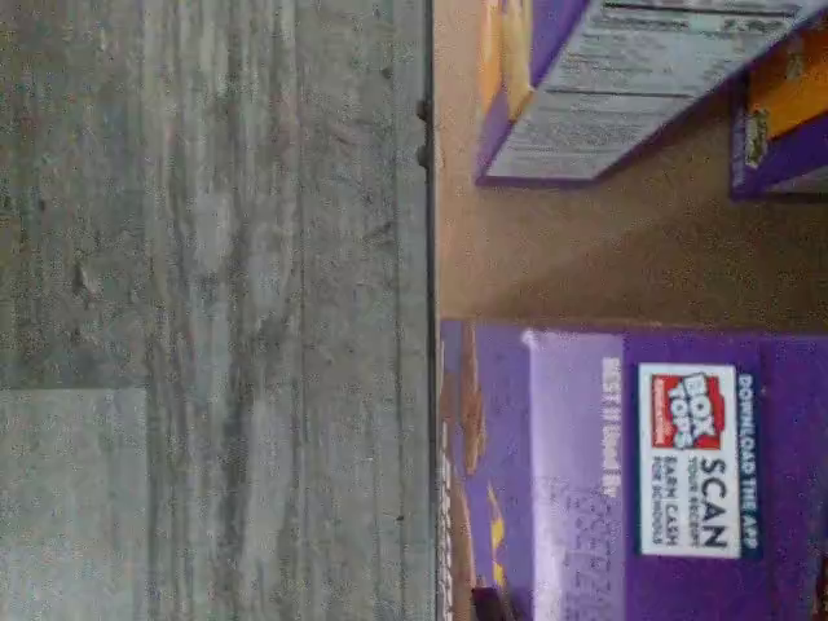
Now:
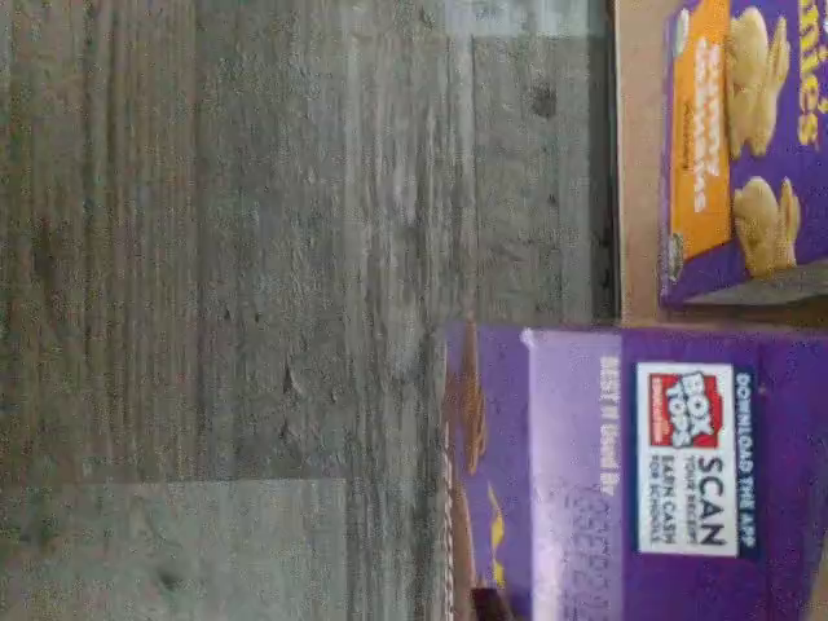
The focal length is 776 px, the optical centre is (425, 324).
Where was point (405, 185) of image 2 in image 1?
[214, 54]
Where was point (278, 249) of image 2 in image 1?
[66, 127]
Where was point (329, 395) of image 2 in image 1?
[127, 295]
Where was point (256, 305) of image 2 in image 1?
[41, 191]
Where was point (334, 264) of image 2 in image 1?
[132, 145]
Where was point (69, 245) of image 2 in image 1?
out of view
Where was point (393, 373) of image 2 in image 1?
[201, 272]
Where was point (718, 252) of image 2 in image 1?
[493, 103]
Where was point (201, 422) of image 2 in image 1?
out of view
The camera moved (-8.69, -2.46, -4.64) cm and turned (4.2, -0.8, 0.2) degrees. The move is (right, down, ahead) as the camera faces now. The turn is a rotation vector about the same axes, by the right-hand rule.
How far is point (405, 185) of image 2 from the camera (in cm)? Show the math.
Same point in image 1: (214, 54)
Lens distortion: small
Corrected for the turn = (214, 54) rotated by (-4.2, 0.8, -0.2) degrees = (229, 118)
Disparity in x = 229 - 405 = -176 px
Pixels from centre = 229 - 425 = -196 px
Depth = (focal length × move right - pixels from centre × move ahead) / disparity = (776 × (-8.69) - (-196) × (-4.64)) / (-176) = (-6743.44 - 909.44) / (-176) = -7652.88 / (-176) = 43.5 cm
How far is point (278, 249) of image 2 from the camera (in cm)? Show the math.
Same point in image 1: (66, 127)
Lens distortion: small
Corrected for the turn = (66, 127) rotated by (-4.2, 0.8, -0.2) degrees = (84, 189)
Disparity in x = 84 - 278 = -194 px
Pixels from centre = 84 - 425 = -341 px
Depth = (focal length × move right - pixels from centre × move ahead) / disparity = (776 × (-8.69) - (-341) × (-4.64)) / (-194) = (-6743.44 - 1582.24) / (-194) = -8325.68 / (-194) = 42.9 cm
